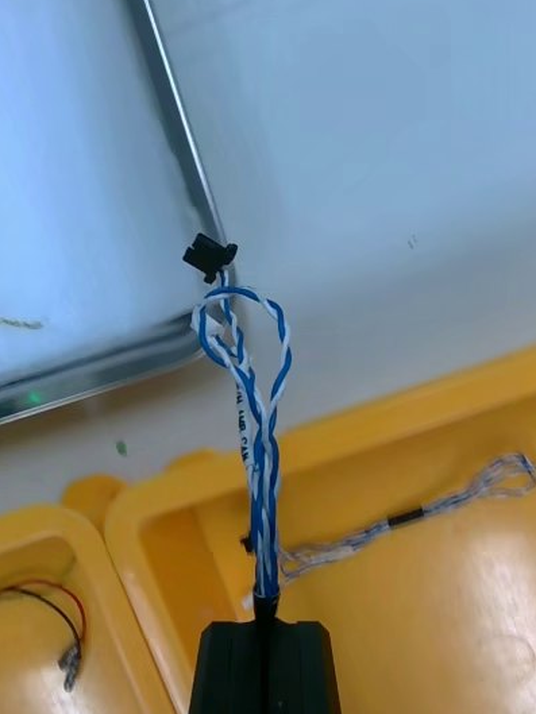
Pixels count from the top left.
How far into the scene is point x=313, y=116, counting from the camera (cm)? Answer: About 27.0 cm.
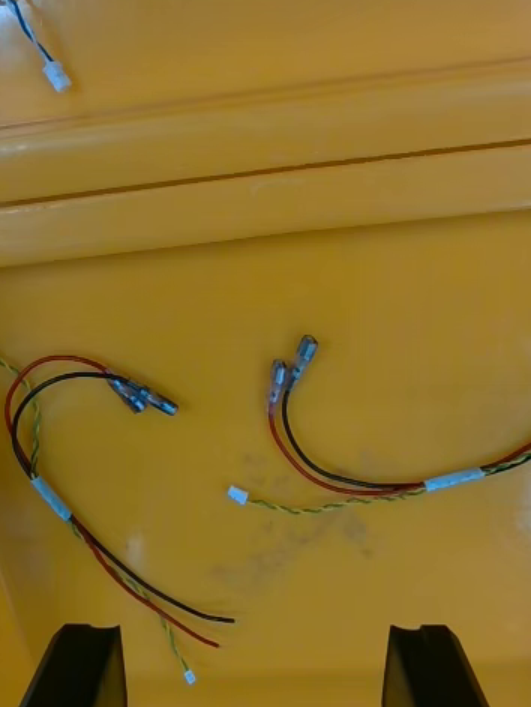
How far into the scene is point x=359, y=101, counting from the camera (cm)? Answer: About 13.6 cm.
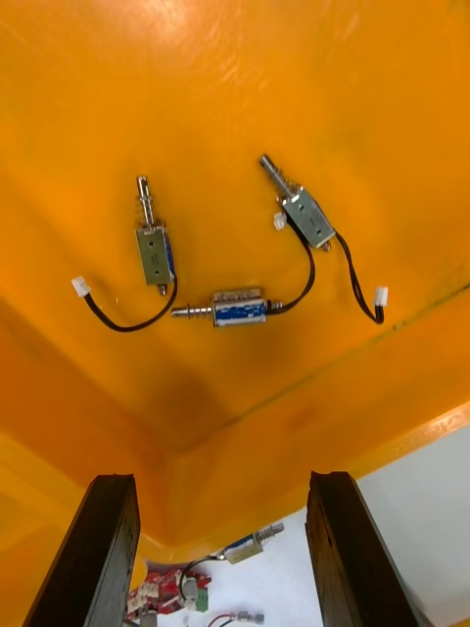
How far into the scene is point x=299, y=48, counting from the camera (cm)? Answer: About 16.8 cm.
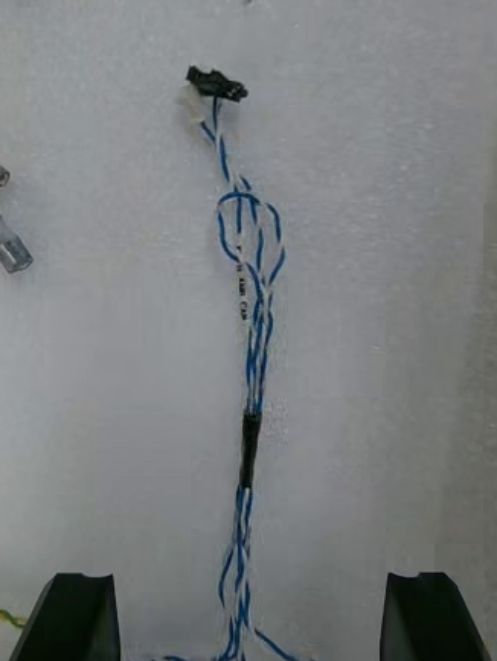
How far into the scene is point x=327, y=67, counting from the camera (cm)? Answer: About 14.9 cm.
